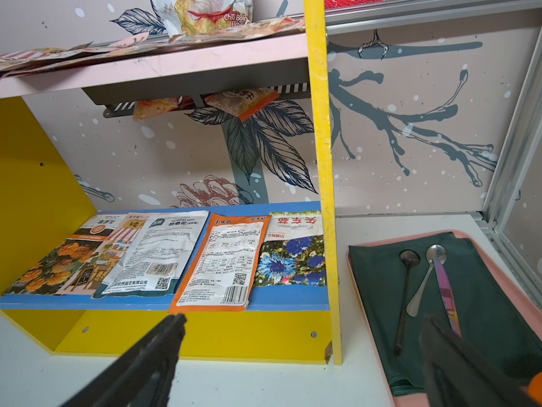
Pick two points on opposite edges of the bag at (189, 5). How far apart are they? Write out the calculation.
True size ≈ 16.3 cm
Opposite edges: (152, 5), (252, 5)
Size in pixels = 252 − 152 = 100 px
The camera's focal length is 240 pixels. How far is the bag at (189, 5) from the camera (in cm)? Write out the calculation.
Depth = focal length × true size ÷ size in pixels = 240 × 16.3 ÷ 100 = 39.1 cm
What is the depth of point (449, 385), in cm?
8.4
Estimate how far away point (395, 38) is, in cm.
47.7
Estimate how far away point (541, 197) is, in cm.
48.0
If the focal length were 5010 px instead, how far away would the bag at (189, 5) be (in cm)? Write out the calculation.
Depth = focal length × true size ÷ size in pixels = 5010 × 16.3 ÷ 100 = 816.6 cm
